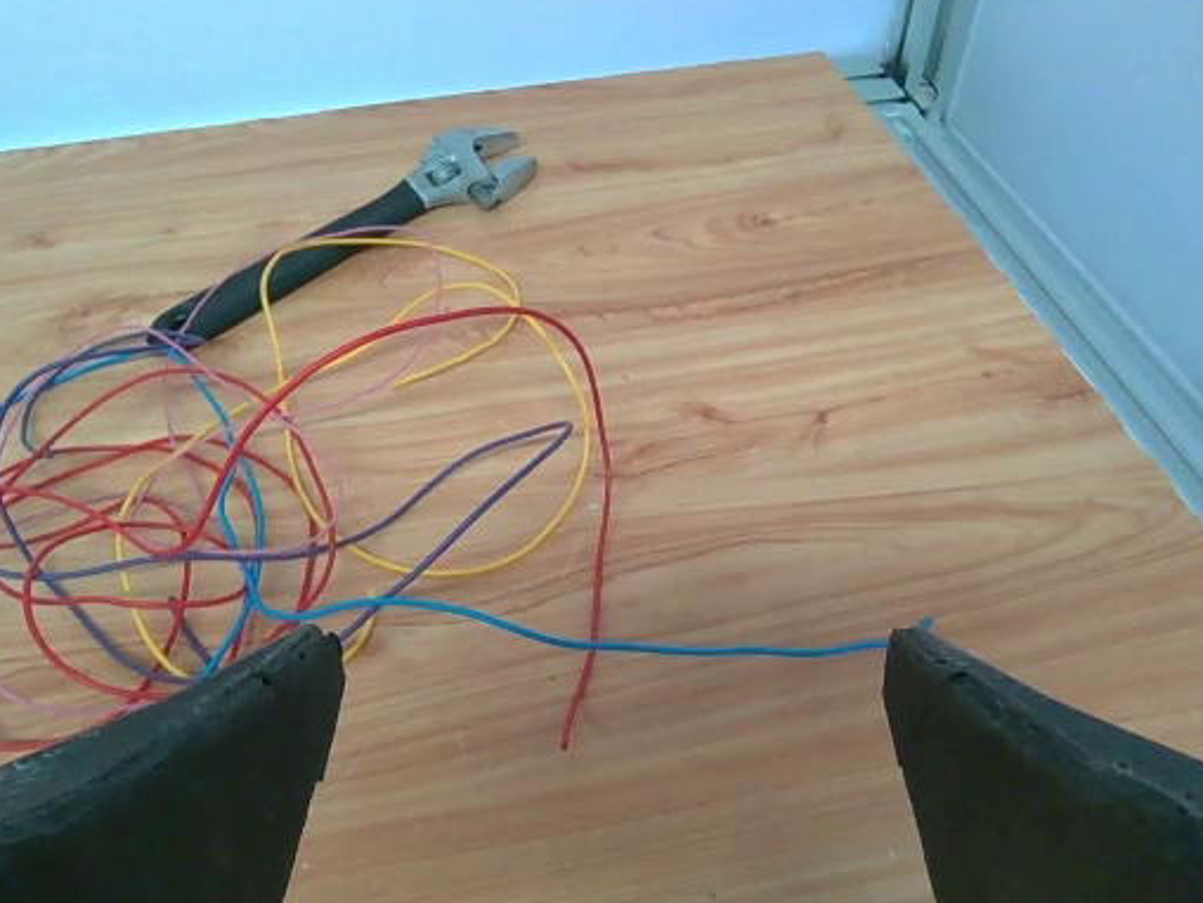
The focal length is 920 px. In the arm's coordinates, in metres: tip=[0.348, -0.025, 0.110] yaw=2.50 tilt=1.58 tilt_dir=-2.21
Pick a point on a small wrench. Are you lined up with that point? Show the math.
Small wrench: at (450, 173)
Spot straight below the gripper: (601, 873)
Offset right in the picture ≈ -0.070 m
Offset up in the picture ≈ 0.308 m
Picture right, in the arm's axes = (cos(yaw), sin(yaw)) = (cos(2.50), sin(2.50)) = (-0.801, 0.598)
Picture up, in the arm's axes = (-sin(yaw), cos(yaw)) = (-0.598, -0.801)
Move = offset right * picture right + offset up * picture up = -0.070 * (-0.801, 0.598) + 0.308 * (-0.598, -0.801) = (-0.128, -0.289) m
Goal = tip + move = (0.348, -0.025) + (-0.128, -0.289) = (0.220, -0.314) m
Length of the move = sqrt((-0.128)^2 + (-0.289)^2) = 0.316 m
Lined up (within 0.02 m)? 0.316 >= 0.02, so no
